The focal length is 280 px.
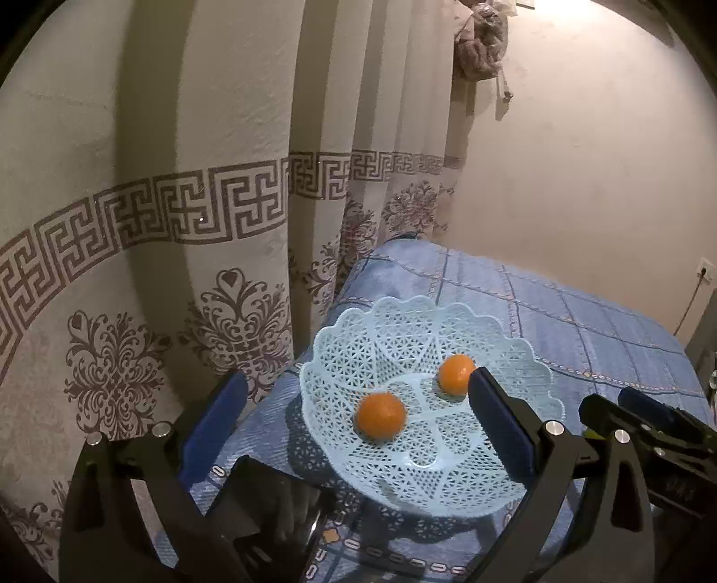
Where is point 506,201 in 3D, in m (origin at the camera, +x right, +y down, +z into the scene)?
(0.623, -0.387, 0.972)

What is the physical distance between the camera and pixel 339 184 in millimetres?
268

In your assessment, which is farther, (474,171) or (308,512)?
(474,171)

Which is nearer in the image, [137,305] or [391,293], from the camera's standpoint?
[137,305]

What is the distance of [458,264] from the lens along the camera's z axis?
49.2cm

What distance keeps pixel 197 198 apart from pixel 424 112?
617mm

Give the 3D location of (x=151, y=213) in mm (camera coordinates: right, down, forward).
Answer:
(-149, -59, 154)

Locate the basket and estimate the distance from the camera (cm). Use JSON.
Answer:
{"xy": [429, 448], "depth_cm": 19.5}

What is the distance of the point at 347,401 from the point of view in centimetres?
21.9

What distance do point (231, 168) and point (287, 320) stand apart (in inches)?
5.74

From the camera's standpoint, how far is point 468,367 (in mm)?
237

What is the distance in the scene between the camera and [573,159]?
0.749 m

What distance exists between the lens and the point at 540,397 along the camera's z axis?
0.635 ft

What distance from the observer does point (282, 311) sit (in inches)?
9.26

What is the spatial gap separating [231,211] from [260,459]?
18.0 centimetres

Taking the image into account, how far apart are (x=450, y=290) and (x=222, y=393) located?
0.367m

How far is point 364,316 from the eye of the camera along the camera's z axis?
0.859 ft

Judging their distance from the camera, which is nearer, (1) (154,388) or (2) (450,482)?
(2) (450,482)
